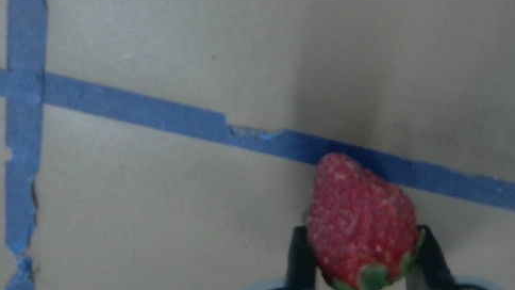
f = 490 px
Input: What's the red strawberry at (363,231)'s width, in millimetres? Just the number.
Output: 30
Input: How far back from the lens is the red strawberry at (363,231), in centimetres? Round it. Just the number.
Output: 12
